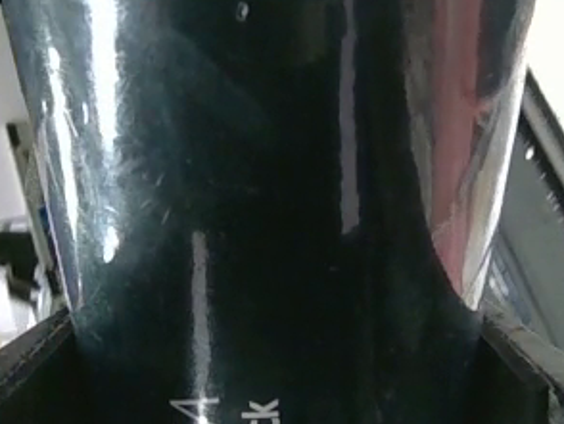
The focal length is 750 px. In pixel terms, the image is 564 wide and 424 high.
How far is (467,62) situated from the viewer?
0.08 meters

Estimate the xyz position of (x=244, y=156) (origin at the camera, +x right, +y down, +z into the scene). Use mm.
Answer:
(-4, -6, 75)

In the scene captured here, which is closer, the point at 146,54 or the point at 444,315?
the point at 146,54

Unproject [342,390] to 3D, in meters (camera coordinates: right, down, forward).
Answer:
(0.007, 0.022, 0.091)

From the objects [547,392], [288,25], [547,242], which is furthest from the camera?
[547,242]

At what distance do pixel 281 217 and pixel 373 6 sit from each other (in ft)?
0.08

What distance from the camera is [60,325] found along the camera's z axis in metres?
0.12

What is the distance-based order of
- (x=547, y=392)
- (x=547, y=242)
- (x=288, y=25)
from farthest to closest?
(x=547, y=242), (x=547, y=392), (x=288, y=25)

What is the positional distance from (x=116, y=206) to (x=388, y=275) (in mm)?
31

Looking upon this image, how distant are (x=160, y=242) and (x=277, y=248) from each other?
0.01 m

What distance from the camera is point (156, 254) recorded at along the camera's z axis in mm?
83

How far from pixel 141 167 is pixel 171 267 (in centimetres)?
1.2

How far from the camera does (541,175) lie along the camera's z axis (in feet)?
1.31

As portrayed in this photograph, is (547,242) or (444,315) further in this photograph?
(547,242)

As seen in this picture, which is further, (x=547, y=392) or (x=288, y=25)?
(x=547, y=392)

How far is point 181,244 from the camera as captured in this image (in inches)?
3.19

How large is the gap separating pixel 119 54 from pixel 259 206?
2.0 cm

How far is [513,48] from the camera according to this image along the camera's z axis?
81mm

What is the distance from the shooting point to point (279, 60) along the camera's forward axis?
69 mm

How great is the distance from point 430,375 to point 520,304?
0.35 metres

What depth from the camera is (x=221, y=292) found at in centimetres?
8.3

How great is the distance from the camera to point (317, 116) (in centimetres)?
7.3

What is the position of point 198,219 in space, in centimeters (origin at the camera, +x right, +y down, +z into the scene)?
(-0.9, 0.1, 7.9)
